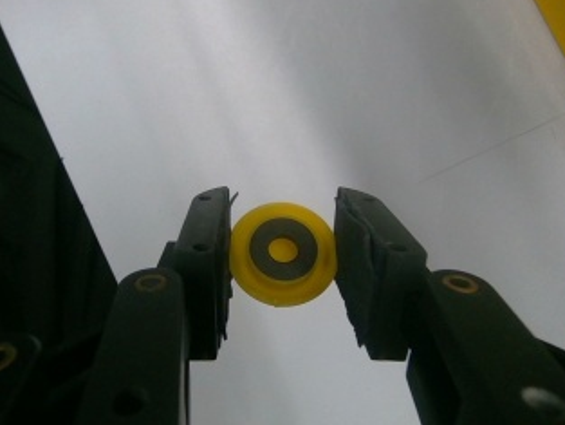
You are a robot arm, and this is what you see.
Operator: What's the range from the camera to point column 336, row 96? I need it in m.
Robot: 0.248 m
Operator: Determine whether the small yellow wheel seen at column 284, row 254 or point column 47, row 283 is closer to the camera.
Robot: The small yellow wheel seen at column 284, row 254
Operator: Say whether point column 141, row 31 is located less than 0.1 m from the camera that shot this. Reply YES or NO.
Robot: NO
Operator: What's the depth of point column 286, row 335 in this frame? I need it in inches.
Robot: 10.2 in
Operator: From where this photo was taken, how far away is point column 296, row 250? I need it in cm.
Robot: 8.9 cm
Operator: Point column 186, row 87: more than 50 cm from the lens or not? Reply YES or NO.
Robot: NO
